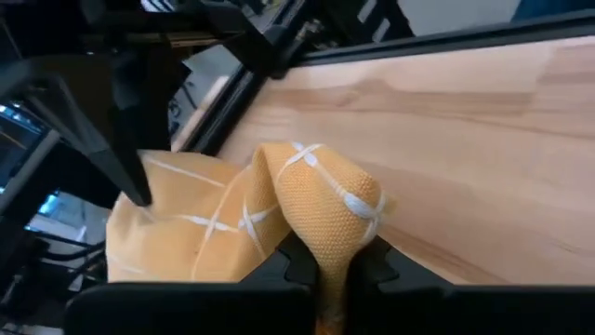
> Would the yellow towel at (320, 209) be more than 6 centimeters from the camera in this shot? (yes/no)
Yes.
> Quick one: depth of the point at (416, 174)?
17.5 centimeters.
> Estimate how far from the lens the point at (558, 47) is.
15.8 centimeters.
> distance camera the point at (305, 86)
31.8 centimeters.
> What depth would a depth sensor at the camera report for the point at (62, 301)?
30.9 centimeters.
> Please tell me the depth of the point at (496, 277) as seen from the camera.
12.4 centimeters.
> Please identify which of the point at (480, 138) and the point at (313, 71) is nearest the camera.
The point at (480, 138).
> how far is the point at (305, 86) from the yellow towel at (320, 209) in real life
26.1 centimeters.
